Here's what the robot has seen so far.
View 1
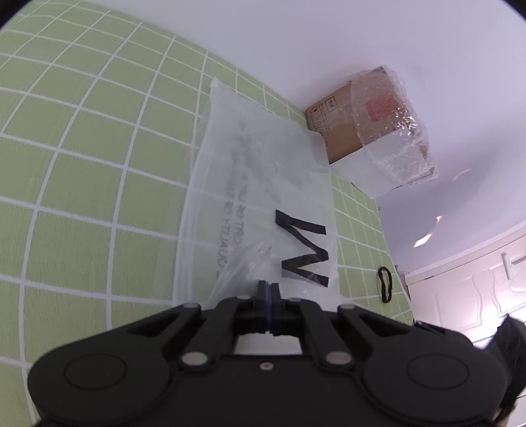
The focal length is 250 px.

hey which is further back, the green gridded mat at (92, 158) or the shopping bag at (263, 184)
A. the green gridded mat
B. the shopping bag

B. the shopping bag

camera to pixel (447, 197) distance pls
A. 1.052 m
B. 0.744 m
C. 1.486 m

B. 0.744 m

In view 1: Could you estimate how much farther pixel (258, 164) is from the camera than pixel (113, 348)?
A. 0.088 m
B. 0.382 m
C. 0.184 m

C. 0.184 m

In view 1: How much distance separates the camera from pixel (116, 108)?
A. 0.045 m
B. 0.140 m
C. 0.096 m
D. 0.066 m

B. 0.140 m

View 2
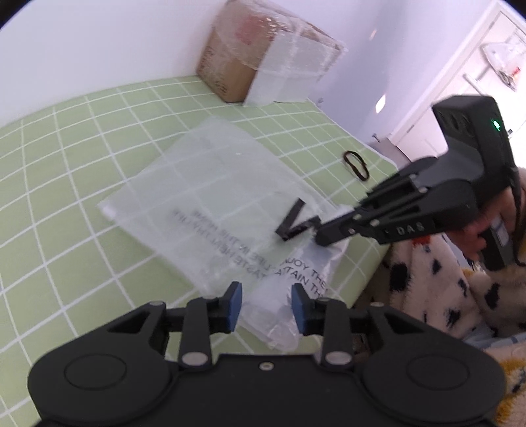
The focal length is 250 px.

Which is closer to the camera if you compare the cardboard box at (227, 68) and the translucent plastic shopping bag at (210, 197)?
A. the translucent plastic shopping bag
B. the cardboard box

A. the translucent plastic shopping bag

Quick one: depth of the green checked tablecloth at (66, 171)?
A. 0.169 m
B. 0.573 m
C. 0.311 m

A. 0.169 m

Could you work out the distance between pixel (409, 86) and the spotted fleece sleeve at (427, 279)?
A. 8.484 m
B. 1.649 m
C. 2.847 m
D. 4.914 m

B. 1.649 m

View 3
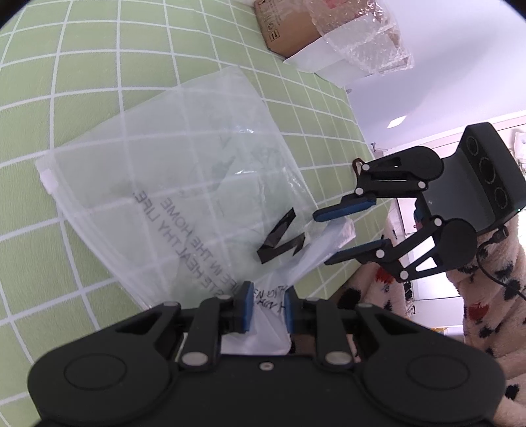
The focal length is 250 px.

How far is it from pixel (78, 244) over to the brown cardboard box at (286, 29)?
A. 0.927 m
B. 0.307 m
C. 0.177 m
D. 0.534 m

B. 0.307 m

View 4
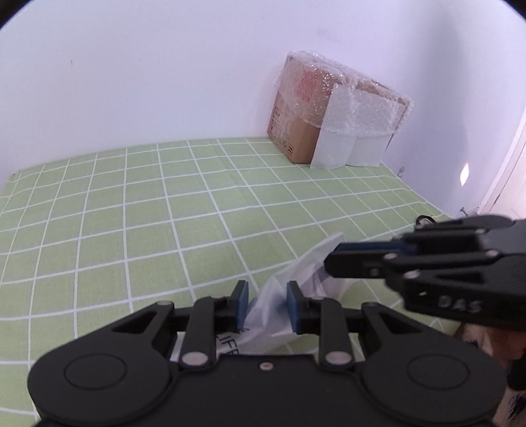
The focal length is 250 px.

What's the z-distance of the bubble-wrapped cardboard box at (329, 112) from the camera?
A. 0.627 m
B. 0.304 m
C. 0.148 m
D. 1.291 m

B. 0.304 m

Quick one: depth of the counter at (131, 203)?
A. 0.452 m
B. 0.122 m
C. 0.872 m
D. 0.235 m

D. 0.235 m

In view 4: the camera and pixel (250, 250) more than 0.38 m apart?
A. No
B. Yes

A. No

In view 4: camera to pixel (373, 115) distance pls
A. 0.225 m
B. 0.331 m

B. 0.331 m

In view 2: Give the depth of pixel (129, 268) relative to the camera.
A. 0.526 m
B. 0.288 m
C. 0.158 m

C. 0.158 m

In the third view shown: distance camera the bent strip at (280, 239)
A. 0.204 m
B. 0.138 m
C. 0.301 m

A. 0.204 m

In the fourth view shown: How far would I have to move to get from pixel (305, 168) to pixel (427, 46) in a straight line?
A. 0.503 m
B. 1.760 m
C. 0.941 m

A. 0.503 m

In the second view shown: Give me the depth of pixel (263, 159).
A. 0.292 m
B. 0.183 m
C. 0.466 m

A. 0.292 m

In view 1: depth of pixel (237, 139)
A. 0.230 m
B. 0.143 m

A. 0.230 m

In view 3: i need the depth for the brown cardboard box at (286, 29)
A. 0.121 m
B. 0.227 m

B. 0.227 m

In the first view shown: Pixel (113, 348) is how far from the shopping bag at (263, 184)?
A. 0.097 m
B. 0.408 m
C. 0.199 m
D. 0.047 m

C. 0.199 m

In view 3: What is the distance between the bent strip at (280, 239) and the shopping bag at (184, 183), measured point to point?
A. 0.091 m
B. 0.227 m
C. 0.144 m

A. 0.091 m

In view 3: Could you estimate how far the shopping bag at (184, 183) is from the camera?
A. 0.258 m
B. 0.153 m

B. 0.153 m

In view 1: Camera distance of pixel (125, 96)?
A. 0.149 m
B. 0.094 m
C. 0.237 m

A. 0.149 m

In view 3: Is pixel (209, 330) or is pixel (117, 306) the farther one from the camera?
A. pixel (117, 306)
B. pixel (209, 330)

A. pixel (117, 306)

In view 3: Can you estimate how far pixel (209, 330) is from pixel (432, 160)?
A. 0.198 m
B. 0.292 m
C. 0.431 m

A. 0.198 m

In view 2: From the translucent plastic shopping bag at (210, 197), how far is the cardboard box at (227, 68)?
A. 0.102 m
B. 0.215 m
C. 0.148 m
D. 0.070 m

B. 0.215 m

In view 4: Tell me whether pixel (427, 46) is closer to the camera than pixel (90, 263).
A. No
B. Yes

A. No

